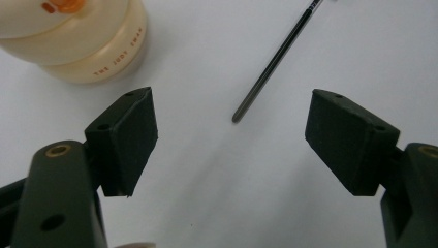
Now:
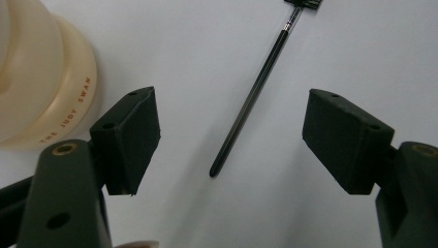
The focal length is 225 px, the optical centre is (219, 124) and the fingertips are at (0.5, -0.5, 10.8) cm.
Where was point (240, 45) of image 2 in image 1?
[269, 19]
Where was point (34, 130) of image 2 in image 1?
[89, 63]
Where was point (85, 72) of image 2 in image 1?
[139, 24]
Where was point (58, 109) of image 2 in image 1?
[111, 50]
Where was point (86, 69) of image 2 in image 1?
[140, 22]
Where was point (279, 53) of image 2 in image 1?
[299, 32]
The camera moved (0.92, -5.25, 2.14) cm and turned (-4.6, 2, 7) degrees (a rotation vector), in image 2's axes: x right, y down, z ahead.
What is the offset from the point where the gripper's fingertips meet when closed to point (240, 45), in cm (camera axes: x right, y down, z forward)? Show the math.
Same point in image 1: (269, 19)
Lens distortion: small
Corrected for the turn = (269, 19) rotated by (4.6, -2, -7) degrees = (248, -8)
Disparity in y = -8 - 45 = -53 px
Pixels from centre = -8 - 124 = -132 px
Depth = (focal length · move down - pixels from centre · move ahead) / disparity = (225 · (-5.25) - (-132) · 2.14) / (-53) = (-1181.25 - (-282.48)) / (-53) = -898.77 / (-53) = 17.0 cm
Right of the camera = (x - centre x) · depth / focal length = (240 - 219) · 17.0 / 225 = 1.6 cm
Down from the camera = (y - centre y) · depth / focal length = (45 - 124) · 17.0 / 225 = -6.0 cm
Offset = (right, down, depth) - fingertips = (1.6, -6.0, 17.0) - (0.5, -0.5, 10.8) = (1.1, -5.5, 6.2) cm
Would the fingertips close on that exact spot? no
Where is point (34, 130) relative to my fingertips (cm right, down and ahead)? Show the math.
Same point in image 1: (89, 63)
Lens distortion: small
Corrected for the turn = (89, 63) rotated by (4.6, -2, -7) degrees = (67, 59)
Disparity in y = 59 - 130 = -71 px
Pixels from centre = 59 - 124 = -65 px
Depth = (focal length · move down - pixels from centre · move ahead) / disparity = (225 · (-5.25) - (-65) · 2.14) / (-71) = (-1181.25 - (-139.1)) / (-71) = -1042.15 / (-71) = 14.7 cm
Right of the camera = (x - centre x) · depth / focal length = (34 - 219) · 14.7 / 225 = -12.1 cm
Down from the camera = (y - centre y) · depth / focal length = (130 - 124) · 14.7 / 225 = 0.4 cm
Offset = (right, down, depth) - fingertips = (-12.1, 0.4, 14.7) - (0.5, -0.5, 10.8) = (-12.6, 0.9, 3.9) cm
Would the fingertips close on that exact spot? no
